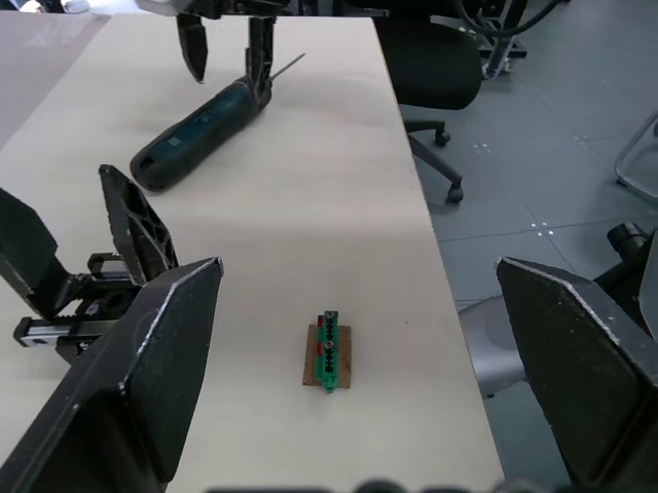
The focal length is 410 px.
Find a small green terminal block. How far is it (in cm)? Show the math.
Position in the image: (327, 323)
Opposite edges: (326, 311), (326, 392)
Apparent size = 392 - 311 = 81 px
Actual size: about 4.7 cm
Depth = focal length * actual size / apparent size = 410 * 4.7 / 81 = 23.8 cm
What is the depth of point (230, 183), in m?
0.356
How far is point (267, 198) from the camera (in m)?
0.343
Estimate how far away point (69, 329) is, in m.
0.189
